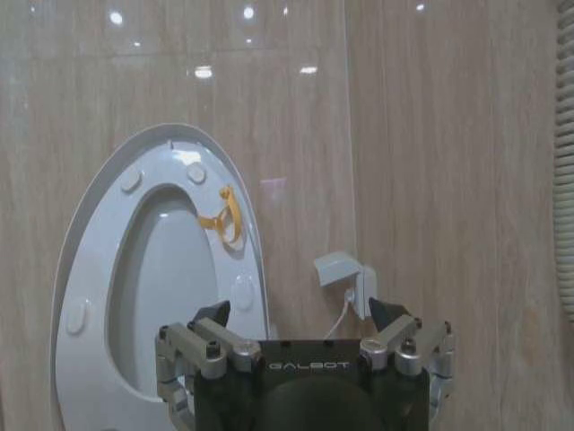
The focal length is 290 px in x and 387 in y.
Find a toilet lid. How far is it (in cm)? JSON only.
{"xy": [142, 264], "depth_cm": 57.2}
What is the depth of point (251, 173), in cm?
86.0
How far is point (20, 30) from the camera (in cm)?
79.2
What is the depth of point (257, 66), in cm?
84.7
